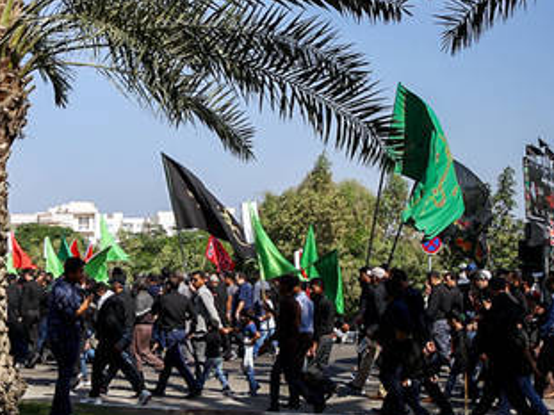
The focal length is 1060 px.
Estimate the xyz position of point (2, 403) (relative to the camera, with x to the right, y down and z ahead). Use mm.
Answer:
(-2347, 1691, 8859)

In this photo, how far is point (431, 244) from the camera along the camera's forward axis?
23.5 metres

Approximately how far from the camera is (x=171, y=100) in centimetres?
1010

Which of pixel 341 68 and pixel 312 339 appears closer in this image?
pixel 341 68

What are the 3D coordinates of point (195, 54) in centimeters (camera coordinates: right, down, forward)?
(-75, -140, 961)

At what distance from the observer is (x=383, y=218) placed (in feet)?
255

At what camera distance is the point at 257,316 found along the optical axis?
19.5 m

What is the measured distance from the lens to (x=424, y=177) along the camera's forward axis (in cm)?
1282

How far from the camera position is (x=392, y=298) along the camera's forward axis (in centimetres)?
1178

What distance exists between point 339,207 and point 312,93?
2255 inches

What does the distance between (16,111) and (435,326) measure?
7.23 metres

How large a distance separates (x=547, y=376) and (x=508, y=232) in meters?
37.4

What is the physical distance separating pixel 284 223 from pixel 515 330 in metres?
56.9

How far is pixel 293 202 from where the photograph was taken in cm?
6915

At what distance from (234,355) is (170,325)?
8.26 meters

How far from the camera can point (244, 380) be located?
699 inches

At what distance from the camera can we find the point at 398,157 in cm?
1008

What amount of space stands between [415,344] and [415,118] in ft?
9.56

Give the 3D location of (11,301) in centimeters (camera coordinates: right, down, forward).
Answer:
(-454, 163, 1772)
